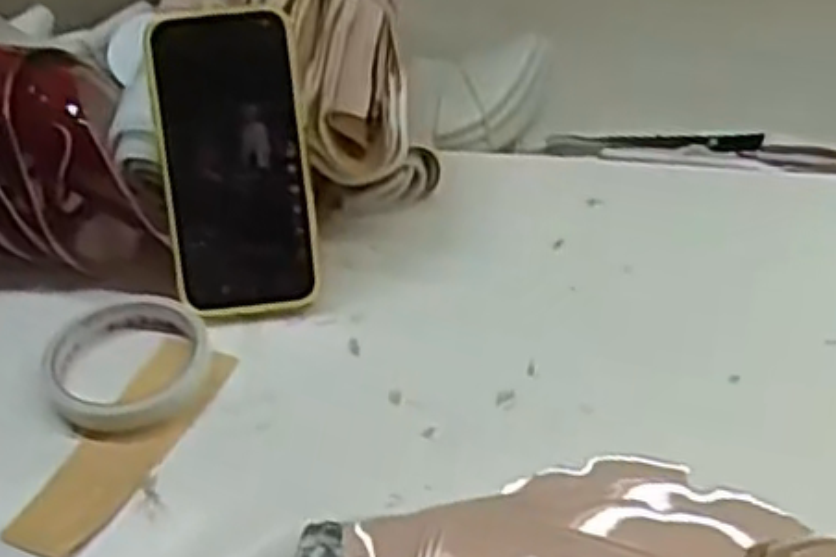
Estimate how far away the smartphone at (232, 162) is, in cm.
63.3
